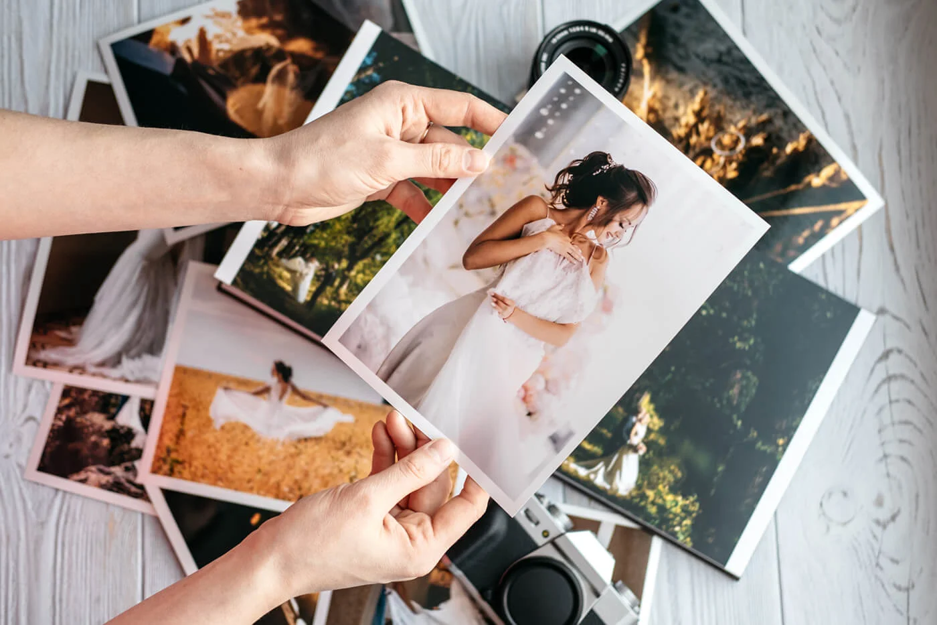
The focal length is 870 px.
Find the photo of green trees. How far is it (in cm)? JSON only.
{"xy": [719, 406], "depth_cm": 56.7}
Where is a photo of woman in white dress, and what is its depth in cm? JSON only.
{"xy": [517, 309], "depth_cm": 48.3}
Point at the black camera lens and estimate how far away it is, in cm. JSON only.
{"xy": [587, 53], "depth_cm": 57.0}
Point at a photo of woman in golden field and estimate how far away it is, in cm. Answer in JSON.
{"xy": [254, 406], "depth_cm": 58.0}
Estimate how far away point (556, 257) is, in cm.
47.9
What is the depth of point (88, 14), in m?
0.609
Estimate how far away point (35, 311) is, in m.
0.595
